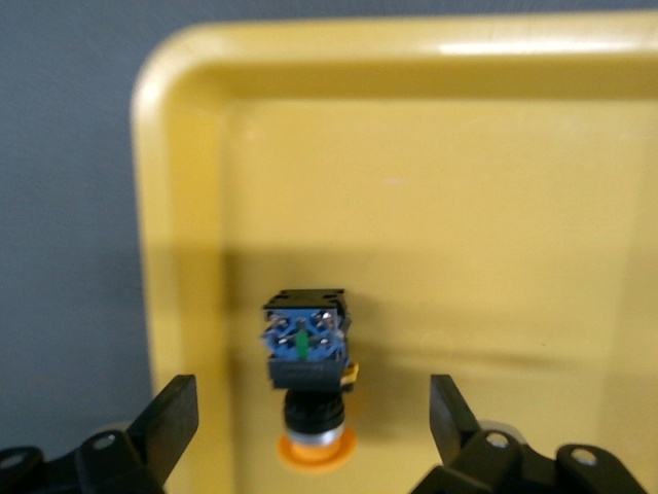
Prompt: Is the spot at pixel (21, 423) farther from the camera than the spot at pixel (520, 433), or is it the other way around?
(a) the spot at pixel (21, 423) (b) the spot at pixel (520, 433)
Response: (a) the spot at pixel (21, 423)

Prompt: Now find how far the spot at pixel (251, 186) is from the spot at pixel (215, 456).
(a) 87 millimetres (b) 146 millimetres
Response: (b) 146 millimetres

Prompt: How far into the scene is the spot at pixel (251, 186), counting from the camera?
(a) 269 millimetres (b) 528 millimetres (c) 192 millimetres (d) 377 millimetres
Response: (c) 192 millimetres

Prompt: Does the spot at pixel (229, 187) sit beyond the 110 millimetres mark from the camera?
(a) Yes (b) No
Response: (a) Yes

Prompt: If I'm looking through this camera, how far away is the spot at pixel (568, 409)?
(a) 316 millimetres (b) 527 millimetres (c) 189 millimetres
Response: (c) 189 millimetres

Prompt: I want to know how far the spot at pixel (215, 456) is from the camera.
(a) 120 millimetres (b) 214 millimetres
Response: (b) 214 millimetres

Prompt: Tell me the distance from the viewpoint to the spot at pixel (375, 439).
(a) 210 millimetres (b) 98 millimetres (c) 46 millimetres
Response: (a) 210 millimetres

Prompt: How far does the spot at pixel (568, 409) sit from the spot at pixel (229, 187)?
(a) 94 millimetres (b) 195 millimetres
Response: (b) 195 millimetres

